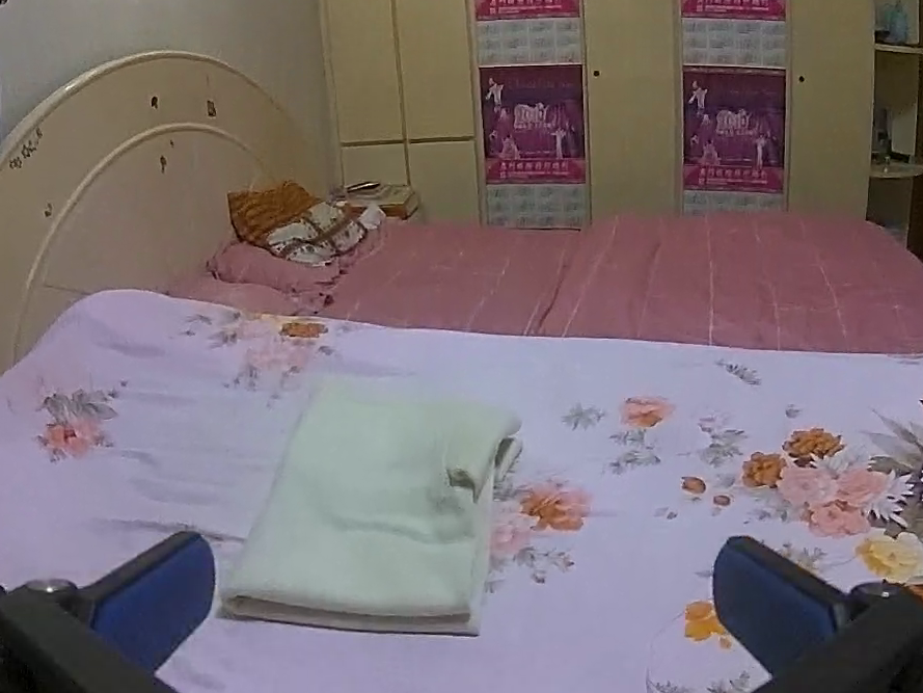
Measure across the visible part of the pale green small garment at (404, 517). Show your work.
Actual span ≈ 18.0 cm
Edges: (271, 495), (489, 531)
Span in the image = √((489 - 271)² + (531 - 495)²) = 221 px
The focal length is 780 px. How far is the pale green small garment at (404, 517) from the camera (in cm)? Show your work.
Depth = focal length × actual span / span in the image = 780 × 18.0 / 221 = 63.5 cm
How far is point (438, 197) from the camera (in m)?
3.06
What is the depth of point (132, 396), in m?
0.82
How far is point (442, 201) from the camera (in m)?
3.06
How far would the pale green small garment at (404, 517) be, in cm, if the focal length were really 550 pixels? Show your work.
Depth = focal length × actual span / span in the image = 550 × 18.0 / 221 = 44.8 cm
